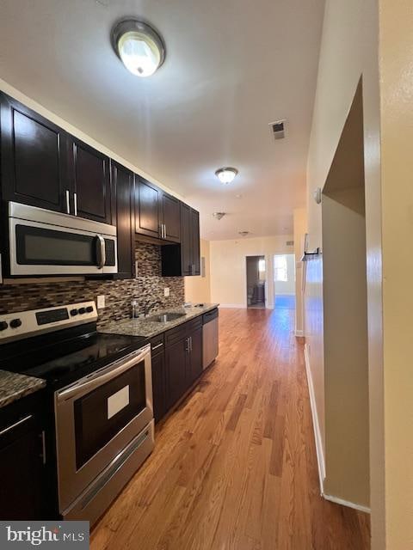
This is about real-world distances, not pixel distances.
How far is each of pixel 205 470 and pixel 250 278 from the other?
8.79m

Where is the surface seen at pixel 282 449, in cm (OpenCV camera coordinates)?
(60, 137, 183)

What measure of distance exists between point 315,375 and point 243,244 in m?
6.88

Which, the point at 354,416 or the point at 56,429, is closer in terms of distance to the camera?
the point at 56,429

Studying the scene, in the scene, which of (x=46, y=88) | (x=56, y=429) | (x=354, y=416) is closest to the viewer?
(x=56, y=429)

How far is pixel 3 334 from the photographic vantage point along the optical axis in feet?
4.54

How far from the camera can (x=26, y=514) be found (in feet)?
3.40

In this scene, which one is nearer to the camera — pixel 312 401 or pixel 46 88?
pixel 46 88

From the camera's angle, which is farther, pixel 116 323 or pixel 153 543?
pixel 116 323

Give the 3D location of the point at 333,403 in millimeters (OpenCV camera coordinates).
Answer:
(778, 788, 1423)

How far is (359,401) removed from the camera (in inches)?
53.8

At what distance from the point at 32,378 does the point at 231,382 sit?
2329 millimetres

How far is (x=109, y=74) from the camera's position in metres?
1.54

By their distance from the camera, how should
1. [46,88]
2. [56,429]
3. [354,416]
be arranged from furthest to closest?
[46,88] > [354,416] > [56,429]

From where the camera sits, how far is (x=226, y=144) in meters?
2.42

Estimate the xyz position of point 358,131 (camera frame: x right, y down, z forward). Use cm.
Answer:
(59, -56, 91)

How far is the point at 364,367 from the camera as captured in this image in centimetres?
136

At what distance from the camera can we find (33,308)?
1.62 m

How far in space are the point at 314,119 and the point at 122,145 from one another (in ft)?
6.00

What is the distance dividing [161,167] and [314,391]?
300 cm

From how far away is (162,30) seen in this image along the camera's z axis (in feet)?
4.20

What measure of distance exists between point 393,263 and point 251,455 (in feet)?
6.21

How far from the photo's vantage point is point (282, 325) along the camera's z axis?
588 cm
